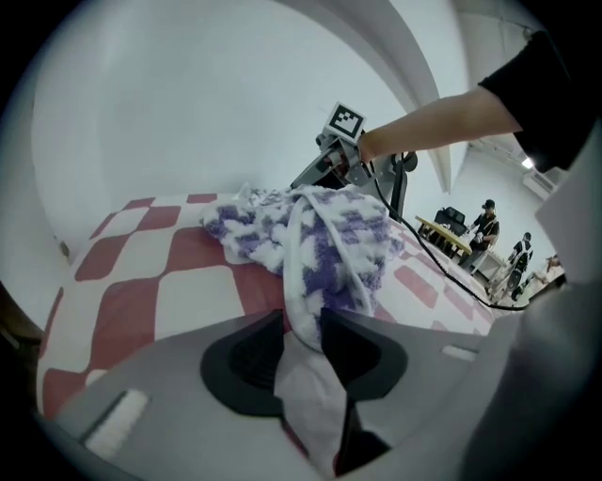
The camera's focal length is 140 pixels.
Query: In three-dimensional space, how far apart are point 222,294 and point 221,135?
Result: About 359 mm.
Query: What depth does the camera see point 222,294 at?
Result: About 119 mm.
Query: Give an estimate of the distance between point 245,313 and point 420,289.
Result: The distance is about 264 mm.
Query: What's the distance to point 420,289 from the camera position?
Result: Point 420,289 sits about 189 mm away.
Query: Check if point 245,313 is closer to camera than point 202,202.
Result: Yes.
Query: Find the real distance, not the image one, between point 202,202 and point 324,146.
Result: They're about 269 mm apart.
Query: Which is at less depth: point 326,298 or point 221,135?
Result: Point 326,298, by the look of it.
